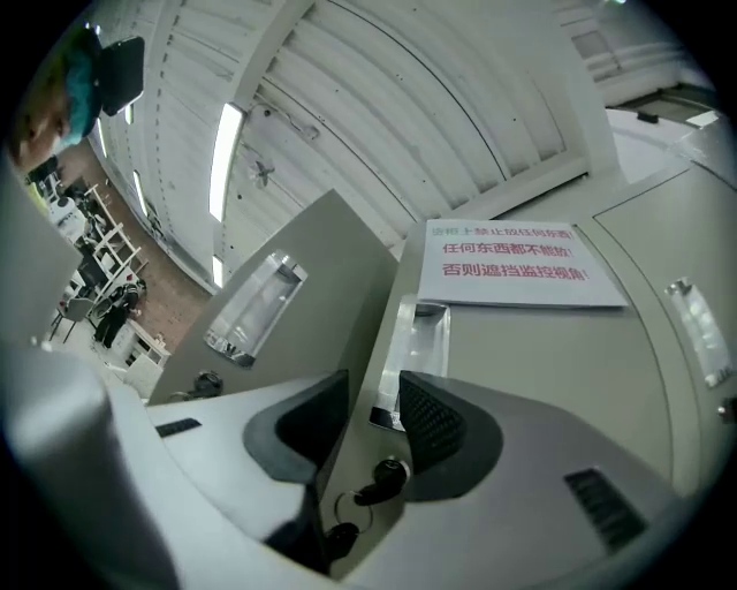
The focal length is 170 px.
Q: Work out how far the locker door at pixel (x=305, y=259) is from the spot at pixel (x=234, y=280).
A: about 3.0 in
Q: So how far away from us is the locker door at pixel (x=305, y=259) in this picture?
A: about 7.2 in
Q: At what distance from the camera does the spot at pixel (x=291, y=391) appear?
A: about 2.9 in
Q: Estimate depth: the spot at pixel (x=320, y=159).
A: about 46.8 in
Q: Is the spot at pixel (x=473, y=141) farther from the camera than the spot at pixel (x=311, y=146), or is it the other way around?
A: the spot at pixel (x=311, y=146)
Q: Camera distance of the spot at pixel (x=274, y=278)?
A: about 6.0 in
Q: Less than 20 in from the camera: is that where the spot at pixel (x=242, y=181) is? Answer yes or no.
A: no
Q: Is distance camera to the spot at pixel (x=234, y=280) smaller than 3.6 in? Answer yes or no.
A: no
